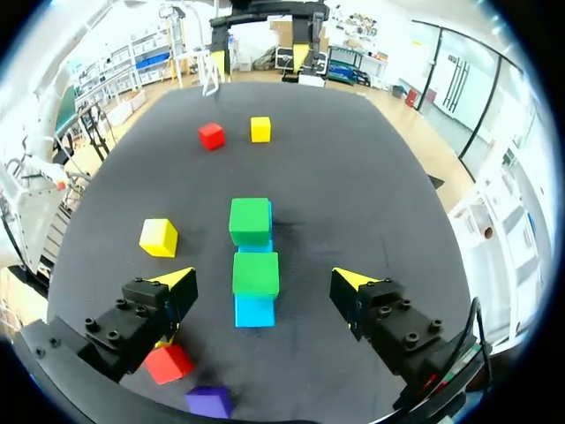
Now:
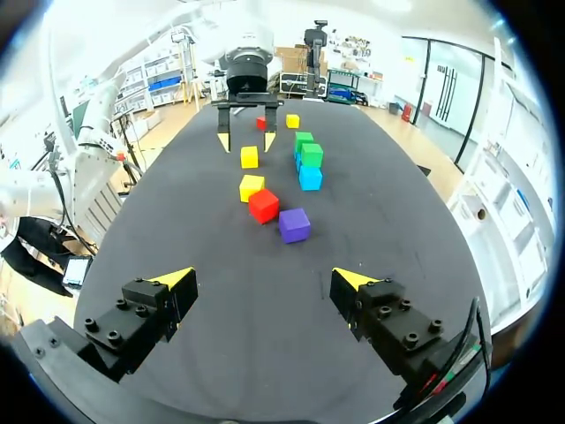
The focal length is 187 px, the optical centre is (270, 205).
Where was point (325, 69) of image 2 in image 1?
[325, 45]
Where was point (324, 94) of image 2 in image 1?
[323, 71]
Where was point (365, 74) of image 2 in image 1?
[370, 54]
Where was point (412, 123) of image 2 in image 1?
[416, 109]
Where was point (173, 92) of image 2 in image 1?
[161, 69]
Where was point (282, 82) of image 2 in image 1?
[277, 57]
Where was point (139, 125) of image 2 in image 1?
[123, 108]
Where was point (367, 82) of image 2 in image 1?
[371, 62]
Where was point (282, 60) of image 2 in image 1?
[278, 34]
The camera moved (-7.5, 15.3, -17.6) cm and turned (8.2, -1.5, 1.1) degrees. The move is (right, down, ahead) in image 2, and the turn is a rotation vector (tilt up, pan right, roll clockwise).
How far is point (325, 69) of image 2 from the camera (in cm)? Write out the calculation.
Match in image 1: (325, 45)
Lens distortion: too large to triangulate
Estimated depth ≈ 295.5 cm
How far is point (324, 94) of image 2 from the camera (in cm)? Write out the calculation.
Match in image 1: (323, 71)
Lens distortion: too large to triangulate
Estimated depth ≈ 331.5 cm
